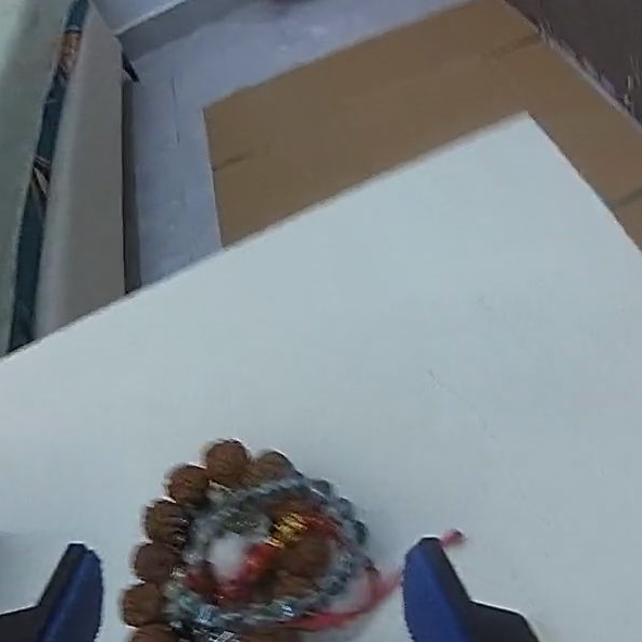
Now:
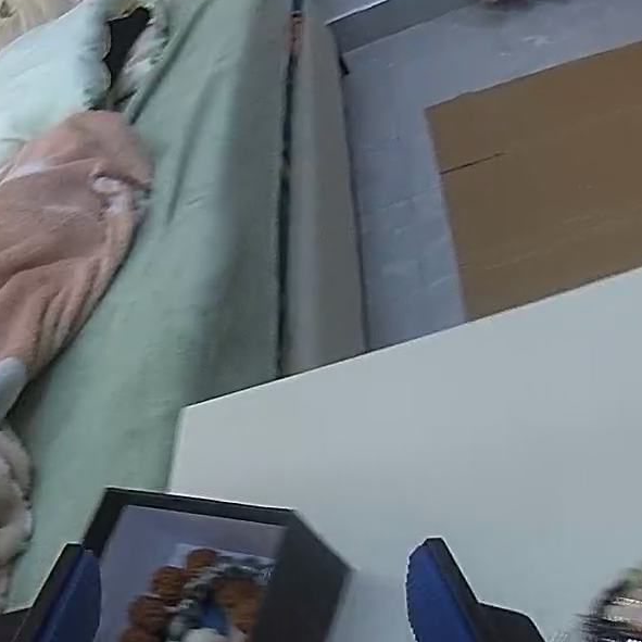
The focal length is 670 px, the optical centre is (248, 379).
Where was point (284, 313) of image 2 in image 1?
[26, 320]
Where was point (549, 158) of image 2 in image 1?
[315, 143]
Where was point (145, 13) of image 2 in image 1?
out of view
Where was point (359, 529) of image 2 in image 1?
[12, 497]
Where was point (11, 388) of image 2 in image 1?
out of view
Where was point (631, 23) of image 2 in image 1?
[409, 3]
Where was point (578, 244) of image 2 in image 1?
hidden
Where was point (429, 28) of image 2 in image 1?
[215, 28]
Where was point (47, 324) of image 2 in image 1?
out of view
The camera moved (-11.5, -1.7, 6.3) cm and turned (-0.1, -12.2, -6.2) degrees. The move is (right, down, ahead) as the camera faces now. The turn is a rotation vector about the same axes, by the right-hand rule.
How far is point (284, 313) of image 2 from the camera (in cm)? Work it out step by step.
In image 1: (26, 320)
Lens distortion: too large to triangulate
Estimated depth ~ 67.1 cm
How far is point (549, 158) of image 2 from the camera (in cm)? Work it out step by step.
In image 1: (315, 143)
Lens distortion: too large to triangulate
Estimated depth ~ 101.7 cm
